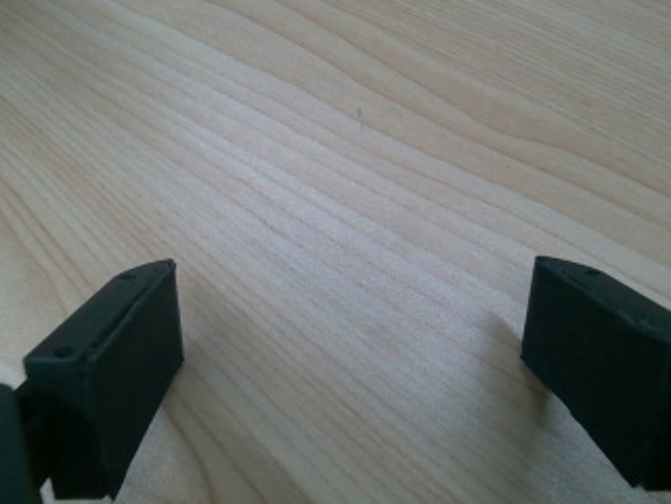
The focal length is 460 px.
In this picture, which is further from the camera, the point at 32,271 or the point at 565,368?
the point at 32,271

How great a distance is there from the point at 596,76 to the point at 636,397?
14.8 cm

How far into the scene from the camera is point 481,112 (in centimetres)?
16.9

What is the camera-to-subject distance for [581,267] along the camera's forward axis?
92mm

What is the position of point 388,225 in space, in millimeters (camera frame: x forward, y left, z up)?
(150, -17, 9)

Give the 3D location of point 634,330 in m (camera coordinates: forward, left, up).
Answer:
(0.071, -0.045, -0.012)

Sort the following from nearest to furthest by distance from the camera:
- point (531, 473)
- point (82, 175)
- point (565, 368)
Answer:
point (565, 368), point (531, 473), point (82, 175)

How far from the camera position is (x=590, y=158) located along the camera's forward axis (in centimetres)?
16.1

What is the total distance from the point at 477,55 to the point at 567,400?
0.14 meters

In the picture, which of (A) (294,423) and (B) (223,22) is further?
(B) (223,22)

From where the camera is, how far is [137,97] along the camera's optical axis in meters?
0.17

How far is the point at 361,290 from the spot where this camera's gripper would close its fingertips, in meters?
0.03

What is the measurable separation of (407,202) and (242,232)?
5.6 cm

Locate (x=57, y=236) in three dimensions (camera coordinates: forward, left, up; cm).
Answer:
(14.7, 9.2, 0.5)

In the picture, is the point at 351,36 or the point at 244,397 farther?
the point at 351,36

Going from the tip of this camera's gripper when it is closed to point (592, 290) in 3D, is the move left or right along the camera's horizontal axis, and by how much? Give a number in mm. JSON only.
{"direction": "right", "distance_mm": 41}

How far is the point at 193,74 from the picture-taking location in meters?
0.17

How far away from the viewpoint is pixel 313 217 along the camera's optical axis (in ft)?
0.49

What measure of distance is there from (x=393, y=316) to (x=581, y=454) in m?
0.06

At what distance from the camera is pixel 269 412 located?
12.7cm

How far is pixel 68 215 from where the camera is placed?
0.15 metres

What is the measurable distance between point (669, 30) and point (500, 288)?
0.14 meters

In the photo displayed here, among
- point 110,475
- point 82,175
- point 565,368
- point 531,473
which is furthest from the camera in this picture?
point 82,175

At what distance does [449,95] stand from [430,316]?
0.09 meters

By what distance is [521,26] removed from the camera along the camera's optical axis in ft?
0.61

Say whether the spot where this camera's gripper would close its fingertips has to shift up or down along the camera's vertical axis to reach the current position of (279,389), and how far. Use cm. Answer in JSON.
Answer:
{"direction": "down", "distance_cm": 3.3}

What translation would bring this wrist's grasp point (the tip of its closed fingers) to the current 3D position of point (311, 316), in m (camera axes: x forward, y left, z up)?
(0.025, 0.011, -0.013)
